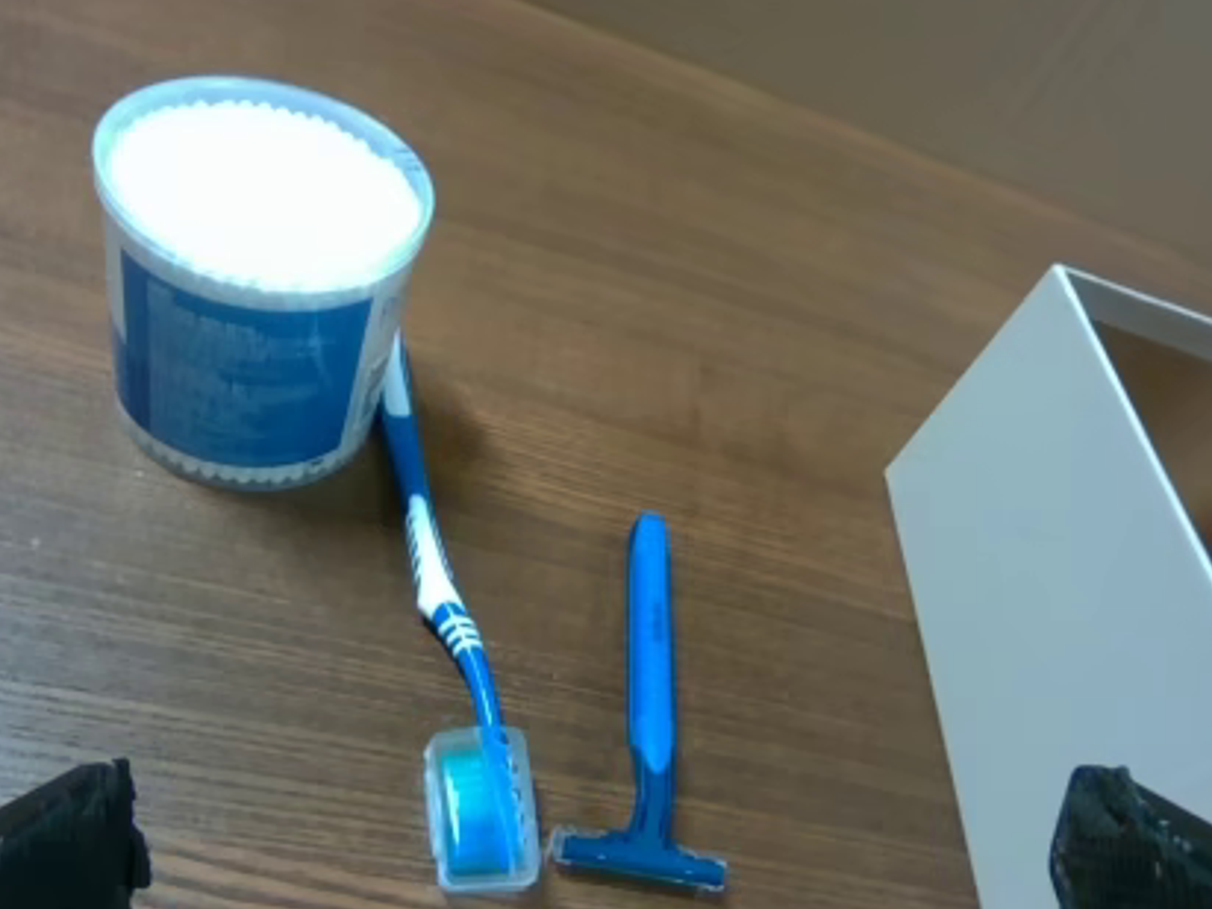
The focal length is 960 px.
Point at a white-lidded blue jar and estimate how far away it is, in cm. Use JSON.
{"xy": [263, 227], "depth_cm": 22.4}
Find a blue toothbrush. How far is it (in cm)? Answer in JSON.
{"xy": [478, 783], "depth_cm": 22.6}
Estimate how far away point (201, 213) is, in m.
0.22
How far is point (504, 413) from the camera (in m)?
0.32
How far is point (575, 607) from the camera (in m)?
0.28
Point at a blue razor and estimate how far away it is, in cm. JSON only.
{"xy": [636, 854], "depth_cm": 22.9}
